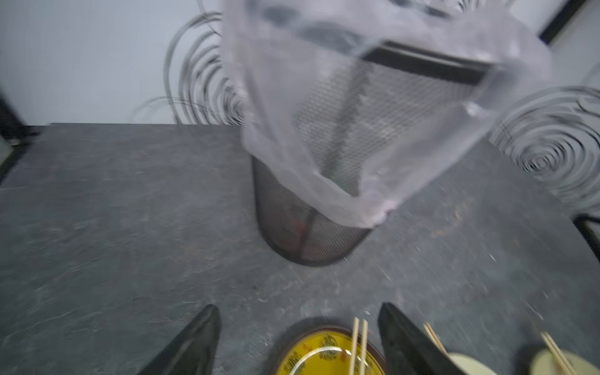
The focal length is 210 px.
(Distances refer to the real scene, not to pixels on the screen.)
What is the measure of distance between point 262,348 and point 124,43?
19.97 inches

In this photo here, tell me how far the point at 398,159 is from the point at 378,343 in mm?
238

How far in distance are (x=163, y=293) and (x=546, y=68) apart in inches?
14.61

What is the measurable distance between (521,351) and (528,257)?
0.586ft

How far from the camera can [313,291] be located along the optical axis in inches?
11.14

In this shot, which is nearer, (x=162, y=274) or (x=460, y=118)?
(x=460, y=118)

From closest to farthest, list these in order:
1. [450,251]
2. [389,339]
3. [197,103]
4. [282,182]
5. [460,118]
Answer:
[389,339], [460,118], [282,182], [450,251], [197,103]

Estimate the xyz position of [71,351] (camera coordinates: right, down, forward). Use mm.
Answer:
(-228, 152, 211)

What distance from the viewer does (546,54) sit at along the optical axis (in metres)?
0.105

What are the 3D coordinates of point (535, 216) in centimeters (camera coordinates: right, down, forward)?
(51.2, 5.3, 45.2)

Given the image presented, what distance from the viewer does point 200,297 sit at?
25.8cm

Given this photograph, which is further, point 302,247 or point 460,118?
point 302,247

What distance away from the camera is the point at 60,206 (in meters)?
0.298

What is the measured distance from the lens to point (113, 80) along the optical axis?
0.404 meters

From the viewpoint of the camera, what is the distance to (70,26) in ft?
1.116

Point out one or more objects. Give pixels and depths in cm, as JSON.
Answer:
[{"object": "yellow plate", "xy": [311, 357], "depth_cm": 23.3}, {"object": "bin", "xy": [308, 234], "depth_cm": 23.9}]

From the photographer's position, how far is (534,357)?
27.9cm

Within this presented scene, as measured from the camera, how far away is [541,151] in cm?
58.3
